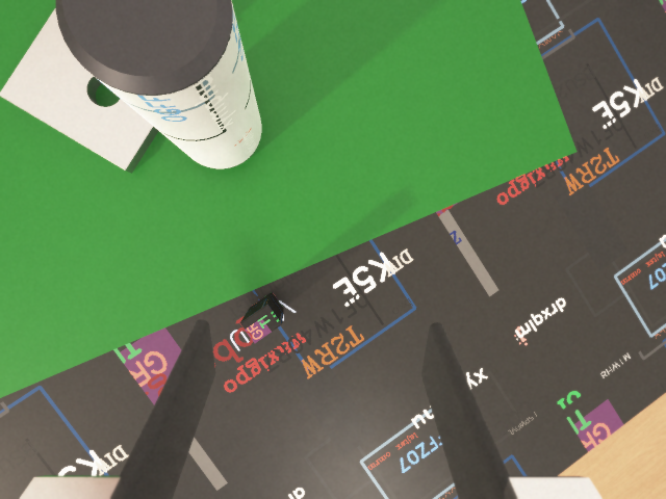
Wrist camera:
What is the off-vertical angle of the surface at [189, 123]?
0°
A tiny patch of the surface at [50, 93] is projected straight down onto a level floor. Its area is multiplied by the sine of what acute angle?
90°
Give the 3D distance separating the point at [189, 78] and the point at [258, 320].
12.3 centimeters
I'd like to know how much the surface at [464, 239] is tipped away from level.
0°
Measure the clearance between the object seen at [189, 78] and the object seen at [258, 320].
8.4 centimeters
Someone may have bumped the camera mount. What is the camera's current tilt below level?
84°
